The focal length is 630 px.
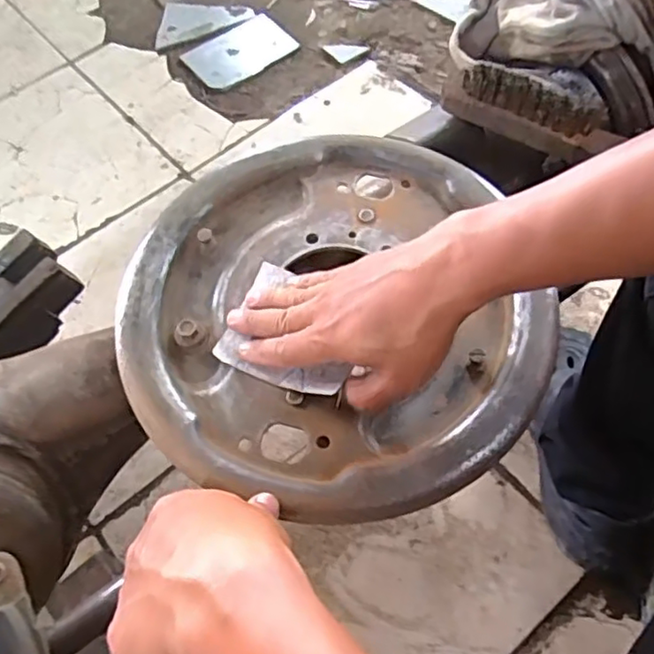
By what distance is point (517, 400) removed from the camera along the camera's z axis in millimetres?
399

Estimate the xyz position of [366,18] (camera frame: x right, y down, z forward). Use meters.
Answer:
(0.073, -0.570, 1.169)

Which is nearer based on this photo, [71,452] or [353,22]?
[71,452]

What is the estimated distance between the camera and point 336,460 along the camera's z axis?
400 mm

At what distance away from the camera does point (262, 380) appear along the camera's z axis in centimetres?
42.6

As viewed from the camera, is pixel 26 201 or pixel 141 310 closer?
pixel 141 310

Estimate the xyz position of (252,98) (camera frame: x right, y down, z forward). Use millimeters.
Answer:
(-127, -388, 1075)

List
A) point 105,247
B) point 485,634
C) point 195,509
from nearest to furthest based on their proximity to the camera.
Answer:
point 195,509
point 485,634
point 105,247

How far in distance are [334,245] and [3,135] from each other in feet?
2.735

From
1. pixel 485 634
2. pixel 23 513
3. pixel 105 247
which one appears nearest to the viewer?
pixel 23 513

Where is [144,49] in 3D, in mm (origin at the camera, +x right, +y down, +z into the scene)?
(-332, -505, 1150)

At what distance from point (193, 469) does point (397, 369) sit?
142 mm

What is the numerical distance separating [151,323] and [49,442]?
109mm

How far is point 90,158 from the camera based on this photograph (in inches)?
40.24

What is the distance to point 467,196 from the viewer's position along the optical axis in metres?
0.480

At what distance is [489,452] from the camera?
384 mm

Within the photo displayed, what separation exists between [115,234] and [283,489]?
0.677 meters

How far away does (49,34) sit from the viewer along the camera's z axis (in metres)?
1.182

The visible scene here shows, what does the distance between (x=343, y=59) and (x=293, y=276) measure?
793mm

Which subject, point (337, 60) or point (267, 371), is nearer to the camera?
point (267, 371)

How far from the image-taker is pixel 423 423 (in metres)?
0.411

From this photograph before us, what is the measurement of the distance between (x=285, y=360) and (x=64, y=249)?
2.174ft

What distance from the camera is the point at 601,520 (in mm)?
618
